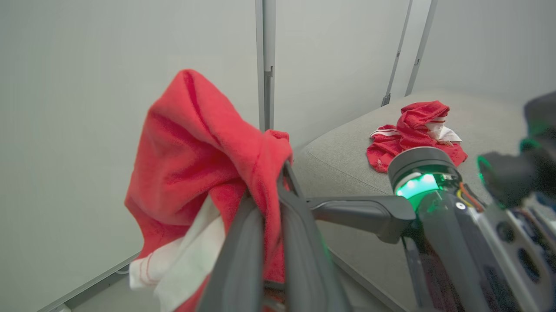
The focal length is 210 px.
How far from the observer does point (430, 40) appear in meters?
1.158

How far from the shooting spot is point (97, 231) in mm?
489

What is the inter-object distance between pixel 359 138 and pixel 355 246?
0.266 metres

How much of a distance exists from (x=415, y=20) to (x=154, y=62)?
1389 mm

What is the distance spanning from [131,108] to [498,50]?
1477mm

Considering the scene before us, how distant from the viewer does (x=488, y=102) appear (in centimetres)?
79.5

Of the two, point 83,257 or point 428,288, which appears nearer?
point 428,288

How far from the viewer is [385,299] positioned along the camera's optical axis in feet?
1.511

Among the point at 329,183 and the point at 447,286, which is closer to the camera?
the point at 447,286

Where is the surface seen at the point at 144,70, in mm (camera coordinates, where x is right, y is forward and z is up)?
(-277, 448, 165)

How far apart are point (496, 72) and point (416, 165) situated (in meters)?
1.327

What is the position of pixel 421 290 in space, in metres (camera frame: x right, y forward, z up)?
(0.071, 0.100, -0.070)

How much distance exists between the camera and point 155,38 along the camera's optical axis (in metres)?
0.441

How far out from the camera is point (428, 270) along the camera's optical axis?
0.335ft

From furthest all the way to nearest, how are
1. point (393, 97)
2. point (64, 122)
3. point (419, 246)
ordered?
point (393, 97)
point (64, 122)
point (419, 246)

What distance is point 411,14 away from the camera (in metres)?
1.183

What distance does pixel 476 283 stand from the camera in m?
0.080

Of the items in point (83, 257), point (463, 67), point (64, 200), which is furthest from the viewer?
point (463, 67)

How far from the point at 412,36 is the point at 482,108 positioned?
709 millimetres

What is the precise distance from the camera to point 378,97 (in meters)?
1.402

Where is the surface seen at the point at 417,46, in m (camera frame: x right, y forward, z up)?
(0.822, 1.214, 0.595)

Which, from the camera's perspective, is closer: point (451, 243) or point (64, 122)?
point (451, 243)

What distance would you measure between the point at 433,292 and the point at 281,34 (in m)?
0.722
